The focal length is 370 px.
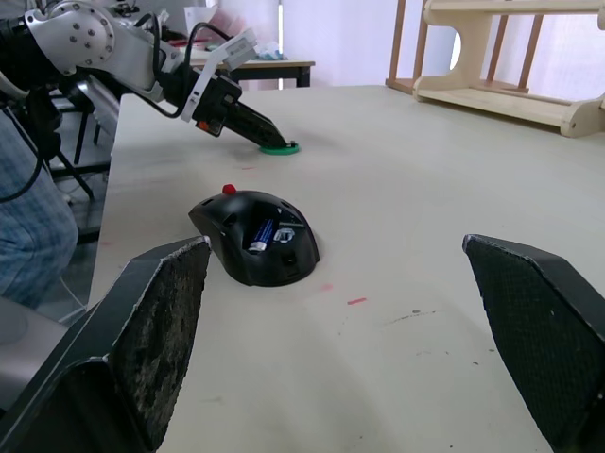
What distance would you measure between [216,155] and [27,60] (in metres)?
0.187

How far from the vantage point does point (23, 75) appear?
0.334 metres

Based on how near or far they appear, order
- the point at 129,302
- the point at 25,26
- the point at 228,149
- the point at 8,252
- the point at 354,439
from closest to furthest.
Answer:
1. the point at 129,302
2. the point at 354,439
3. the point at 25,26
4. the point at 228,149
5. the point at 8,252

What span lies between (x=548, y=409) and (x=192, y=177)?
1.094 feet

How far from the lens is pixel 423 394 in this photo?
14.7cm

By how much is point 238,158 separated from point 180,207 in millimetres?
128

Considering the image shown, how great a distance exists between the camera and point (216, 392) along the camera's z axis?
14.8 cm

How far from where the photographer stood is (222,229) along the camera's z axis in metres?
0.225

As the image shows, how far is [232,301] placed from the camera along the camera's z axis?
0.199 metres

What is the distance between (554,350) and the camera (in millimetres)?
67

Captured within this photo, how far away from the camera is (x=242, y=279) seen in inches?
8.38

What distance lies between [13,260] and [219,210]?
659 mm

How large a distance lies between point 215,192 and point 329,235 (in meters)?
0.121

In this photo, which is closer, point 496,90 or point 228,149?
point 228,149

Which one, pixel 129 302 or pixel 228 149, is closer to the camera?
pixel 129 302

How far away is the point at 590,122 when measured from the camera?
20.68 inches

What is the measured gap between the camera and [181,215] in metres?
0.290

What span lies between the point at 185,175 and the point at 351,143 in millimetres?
215

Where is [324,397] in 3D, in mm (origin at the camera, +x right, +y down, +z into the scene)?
(8, 70, 147)

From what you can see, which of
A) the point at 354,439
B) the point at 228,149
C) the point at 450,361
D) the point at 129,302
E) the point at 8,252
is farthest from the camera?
the point at 8,252

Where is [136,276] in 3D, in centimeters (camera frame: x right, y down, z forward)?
(-3.1, 1.0, 6.8)

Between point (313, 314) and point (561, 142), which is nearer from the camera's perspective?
point (313, 314)

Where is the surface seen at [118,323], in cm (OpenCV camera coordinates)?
(-3.0, 1.6, 5.9)
